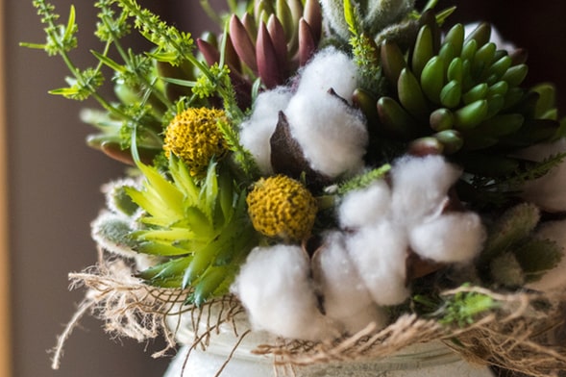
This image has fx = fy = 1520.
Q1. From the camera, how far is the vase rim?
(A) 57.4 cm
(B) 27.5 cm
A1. (A) 57.4 cm

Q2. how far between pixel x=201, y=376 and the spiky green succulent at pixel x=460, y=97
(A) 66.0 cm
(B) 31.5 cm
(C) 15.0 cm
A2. (C) 15.0 cm

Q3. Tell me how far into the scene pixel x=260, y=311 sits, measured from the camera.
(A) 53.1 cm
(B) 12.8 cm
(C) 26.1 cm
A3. (A) 53.1 cm

